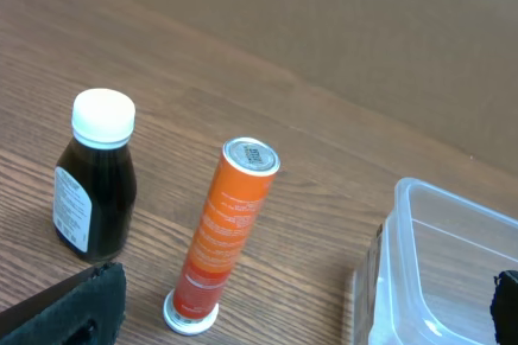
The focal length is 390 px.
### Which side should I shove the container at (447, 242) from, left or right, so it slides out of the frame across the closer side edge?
Left.

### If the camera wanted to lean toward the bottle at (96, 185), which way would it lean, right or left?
Left.

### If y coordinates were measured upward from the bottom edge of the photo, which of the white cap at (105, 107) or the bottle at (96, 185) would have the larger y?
The white cap.

